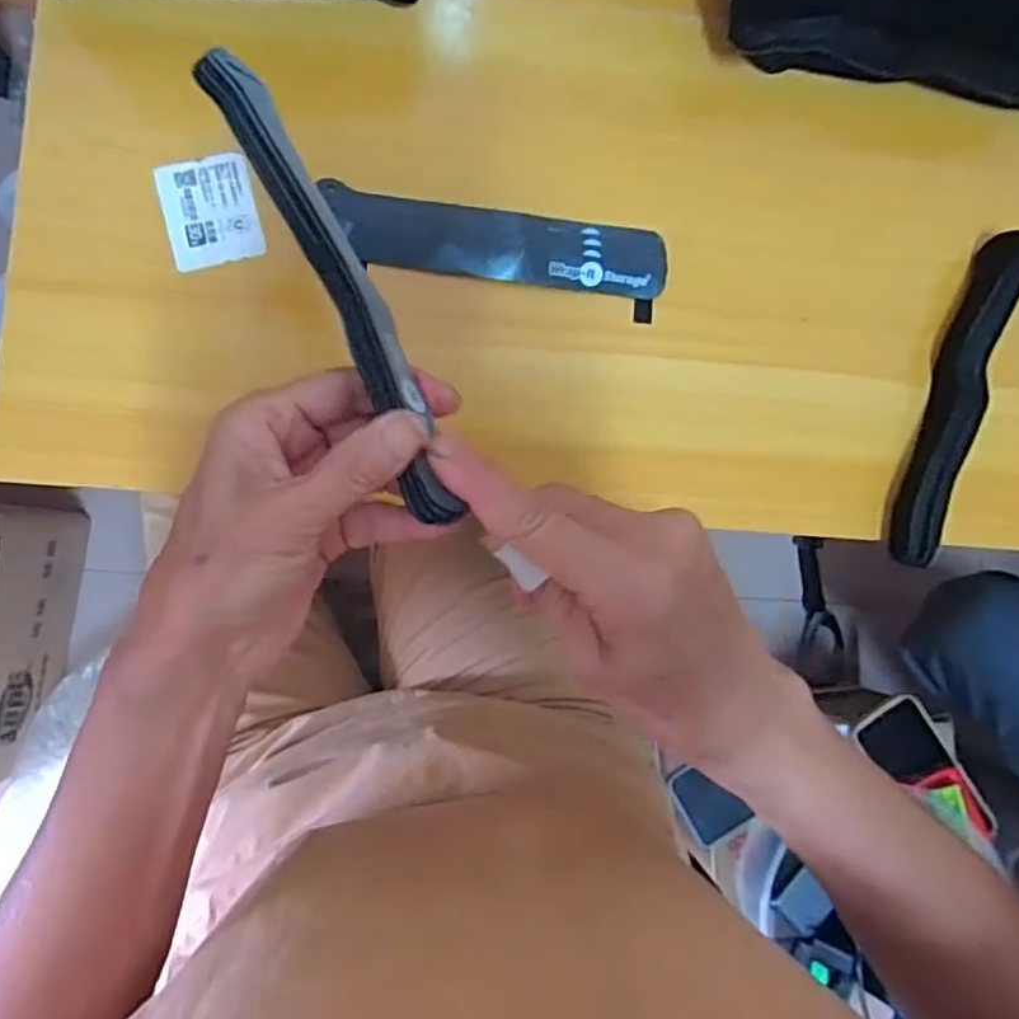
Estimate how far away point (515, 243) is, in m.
0.39
